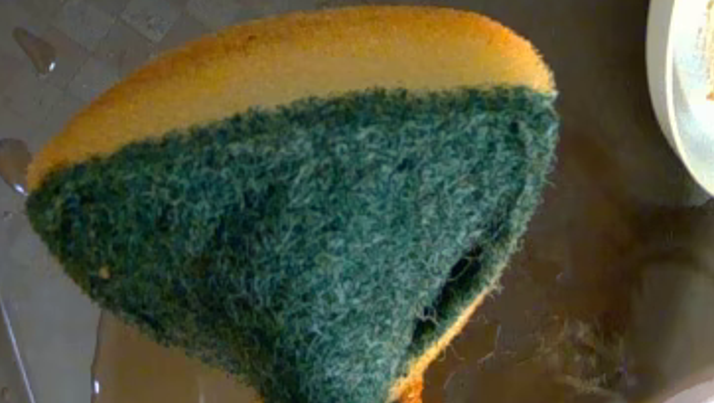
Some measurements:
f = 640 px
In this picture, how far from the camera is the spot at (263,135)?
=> About 63 mm from the camera.
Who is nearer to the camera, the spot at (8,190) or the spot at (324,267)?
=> Pretty sure it's the spot at (324,267).
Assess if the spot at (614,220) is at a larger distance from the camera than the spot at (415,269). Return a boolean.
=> true
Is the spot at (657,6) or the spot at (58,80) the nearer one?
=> The spot at (58,80), I think.
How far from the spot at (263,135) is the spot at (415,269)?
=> It comes to 23 mm.
